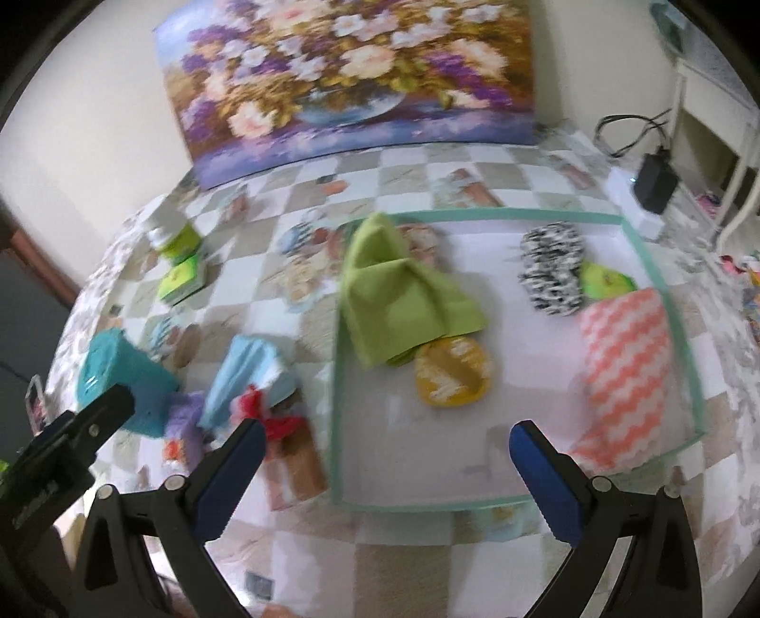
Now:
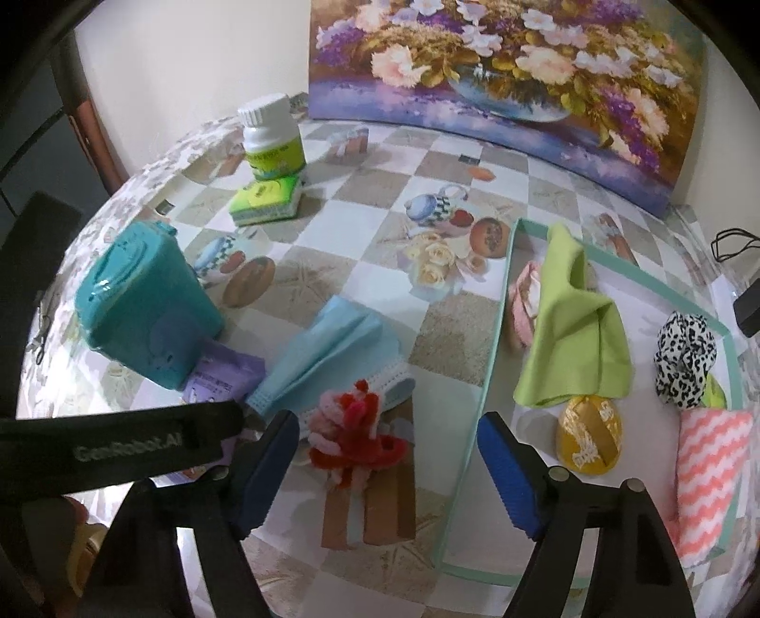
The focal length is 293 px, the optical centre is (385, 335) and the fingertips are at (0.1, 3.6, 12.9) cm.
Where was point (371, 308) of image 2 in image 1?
[263, 333]
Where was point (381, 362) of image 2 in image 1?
[266, 368]
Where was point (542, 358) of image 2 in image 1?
[370, 328]
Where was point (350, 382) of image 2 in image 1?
[245, 387]
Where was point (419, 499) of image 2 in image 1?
[322, 458]
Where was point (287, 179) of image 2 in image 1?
[191, 258]
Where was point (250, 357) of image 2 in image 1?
[197, 395]
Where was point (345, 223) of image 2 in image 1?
[238, 276]
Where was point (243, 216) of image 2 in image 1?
[171, 298]
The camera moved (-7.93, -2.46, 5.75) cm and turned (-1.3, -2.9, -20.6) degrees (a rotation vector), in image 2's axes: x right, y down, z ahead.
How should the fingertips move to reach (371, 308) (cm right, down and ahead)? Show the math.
Same point in image 1: (263, 333)
Lens distortion: too large to triangulate
Estimated depth ≈ 19.5 cm
Right of the camera = (x - centre x) * depth / focal length = (371 - 385) * 19.5 / 293 = -0.9 cm
Down from the camera = (y - centre y) * depth / focal length = (308 - 335) * 19.5 / 293 = -1.8 cm
From the fingertips = (right, down, depth) - fingertips = (-0.9, -1.8, 19.5) - (0.1, 3.6, 12.9) = (-1.0, -5.4, 6.6) cm
If I closed now, would that point be between the fingertips? no
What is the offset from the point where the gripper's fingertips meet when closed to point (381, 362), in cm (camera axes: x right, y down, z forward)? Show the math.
Same point in image 1: (266, 368)
Lens distortion: too large to triangulate
Estimated depth ≈ 15.4 cm
Right of the camera = (x - centre x) * depth / focal length = (381 - 385) * 15.4 / 293 = -0.2 cm
Down from the camera = (y - centre y) * depth / focal length = (362 - 335) * 15.4 / 293 = 1.4 cm
From the fingertips = (right, down, depth) - fingertips = (-0.2, 1.4, 15.4) - (0.1, 3.6, 12.9) = (-0.3, -2.2, 2.5) cm
If I closed now, would that point be between the fingertips? no
